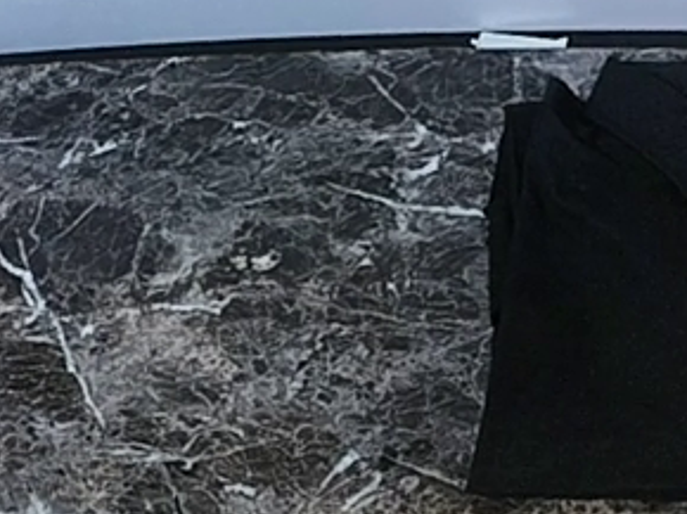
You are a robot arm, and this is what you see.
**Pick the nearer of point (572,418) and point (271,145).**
point (572,418)

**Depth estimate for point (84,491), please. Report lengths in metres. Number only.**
0.390

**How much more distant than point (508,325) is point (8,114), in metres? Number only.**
0.210

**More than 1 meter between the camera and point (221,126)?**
nope

